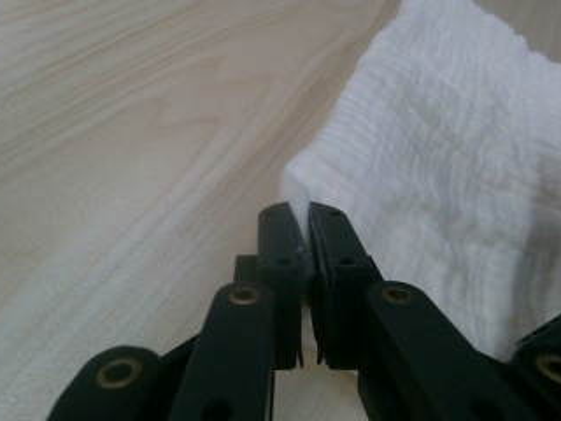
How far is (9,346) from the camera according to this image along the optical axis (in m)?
0.096

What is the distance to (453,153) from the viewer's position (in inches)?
7.85

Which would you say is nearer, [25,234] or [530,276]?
[25,234]

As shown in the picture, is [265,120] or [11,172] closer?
[11,172]

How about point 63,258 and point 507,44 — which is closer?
point 63,258

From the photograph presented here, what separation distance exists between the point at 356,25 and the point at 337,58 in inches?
1.56

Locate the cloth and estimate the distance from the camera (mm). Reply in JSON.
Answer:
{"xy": [472, 167], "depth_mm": 201}

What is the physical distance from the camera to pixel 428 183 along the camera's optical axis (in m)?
0.176

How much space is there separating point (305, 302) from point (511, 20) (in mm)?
343

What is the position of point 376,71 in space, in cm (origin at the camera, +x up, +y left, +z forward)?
(7.2, -4.9, 19.9)

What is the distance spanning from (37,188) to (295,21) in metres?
0.158

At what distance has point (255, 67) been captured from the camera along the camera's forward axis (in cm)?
17.9

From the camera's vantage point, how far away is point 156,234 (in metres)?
0.125

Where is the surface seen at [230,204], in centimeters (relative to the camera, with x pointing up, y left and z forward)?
(0.2, 1.9, 14.0)

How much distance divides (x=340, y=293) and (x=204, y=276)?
6.2cm

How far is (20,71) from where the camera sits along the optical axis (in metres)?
0.132

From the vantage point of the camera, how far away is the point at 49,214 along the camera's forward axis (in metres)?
0.114

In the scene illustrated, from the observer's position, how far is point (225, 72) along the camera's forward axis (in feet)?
0.558
